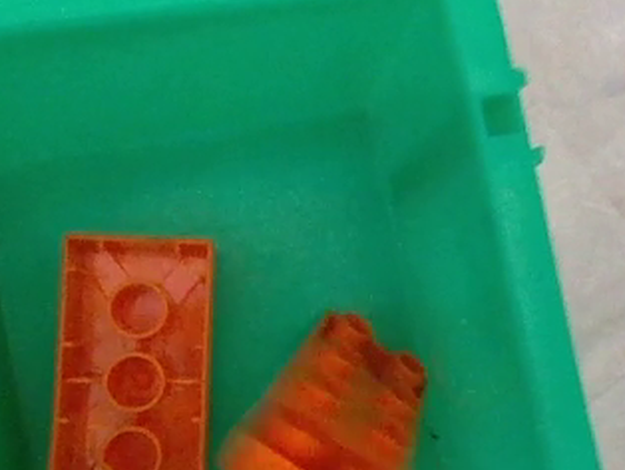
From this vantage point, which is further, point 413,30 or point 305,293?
point 305,293

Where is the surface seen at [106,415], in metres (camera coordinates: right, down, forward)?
(-0.044, 0.039, 0.174)

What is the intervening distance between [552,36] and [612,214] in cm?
5.3

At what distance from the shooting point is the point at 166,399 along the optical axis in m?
0.175

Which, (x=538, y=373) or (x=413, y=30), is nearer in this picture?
(x=538, y=373)

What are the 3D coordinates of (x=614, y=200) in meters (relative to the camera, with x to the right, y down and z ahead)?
(0.085, -0.010, 0.213)

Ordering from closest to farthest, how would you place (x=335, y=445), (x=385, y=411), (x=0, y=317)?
(x=335, y=445), (x=385, y=411), (x=0, y=317)

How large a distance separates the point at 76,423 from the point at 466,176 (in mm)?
99

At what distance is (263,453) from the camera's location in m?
0.139

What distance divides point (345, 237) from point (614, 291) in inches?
3.04

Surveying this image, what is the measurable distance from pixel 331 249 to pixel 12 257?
7.6 cm

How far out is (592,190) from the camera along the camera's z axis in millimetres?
213

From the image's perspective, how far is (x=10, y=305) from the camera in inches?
7.70

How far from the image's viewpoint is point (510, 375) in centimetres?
13.7

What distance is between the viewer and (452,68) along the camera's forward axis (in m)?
0.135

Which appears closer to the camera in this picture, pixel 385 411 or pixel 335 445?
pixel 335 445

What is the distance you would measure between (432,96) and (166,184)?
3.16 inches

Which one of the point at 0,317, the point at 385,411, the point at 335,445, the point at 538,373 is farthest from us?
the point at 0,317

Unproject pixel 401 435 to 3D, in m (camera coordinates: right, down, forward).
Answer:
(0.019, 0.043, 0.165)

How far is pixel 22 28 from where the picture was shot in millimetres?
128

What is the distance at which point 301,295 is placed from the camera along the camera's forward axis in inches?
7.97

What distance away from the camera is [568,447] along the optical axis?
127mm
